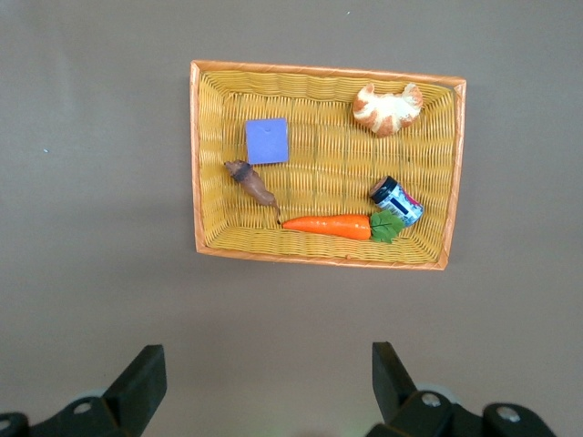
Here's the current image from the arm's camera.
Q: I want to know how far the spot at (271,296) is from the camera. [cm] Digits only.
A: 62.3
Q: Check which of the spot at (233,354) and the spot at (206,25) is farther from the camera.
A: spot at (233,354)
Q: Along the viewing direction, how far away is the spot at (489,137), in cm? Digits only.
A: 56.9
